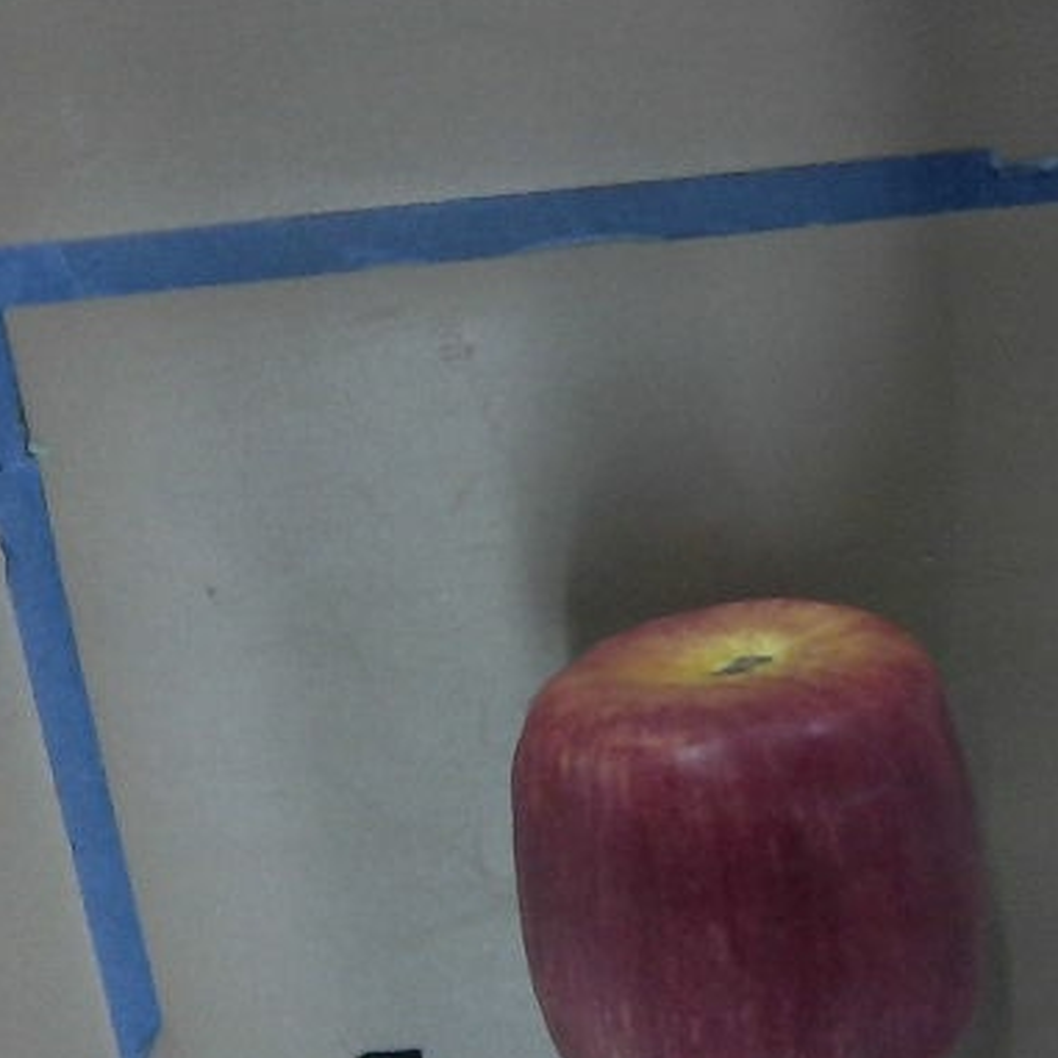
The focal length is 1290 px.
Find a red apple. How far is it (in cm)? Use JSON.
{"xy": [751, 856], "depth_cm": 17.1}
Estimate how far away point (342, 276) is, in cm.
21.9
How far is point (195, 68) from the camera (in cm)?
21.1
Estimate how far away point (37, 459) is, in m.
0.227
